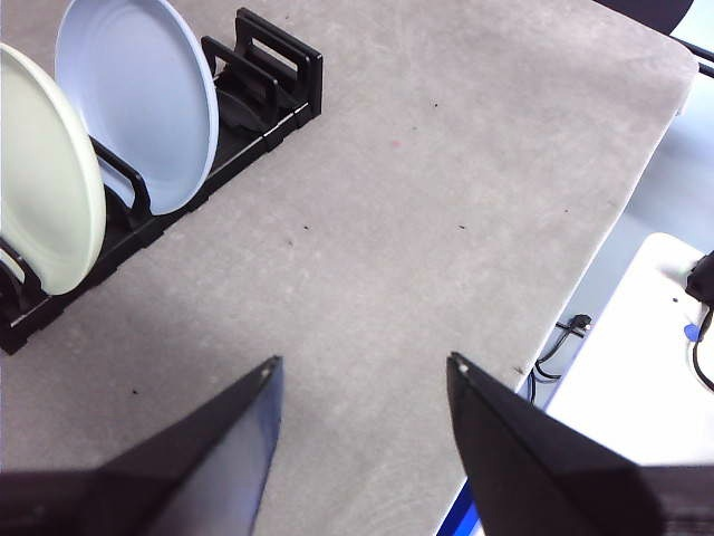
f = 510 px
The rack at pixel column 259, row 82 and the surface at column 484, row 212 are 27.6 centimetres apart.
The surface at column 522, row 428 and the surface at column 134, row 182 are 43.7 centimetres apart.
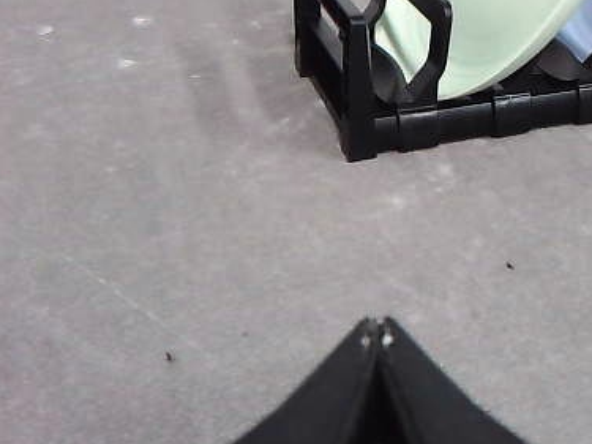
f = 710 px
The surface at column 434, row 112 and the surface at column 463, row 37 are 5.3 centimetres apart.
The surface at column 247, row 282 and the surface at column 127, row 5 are 32.9 centimetres apart.
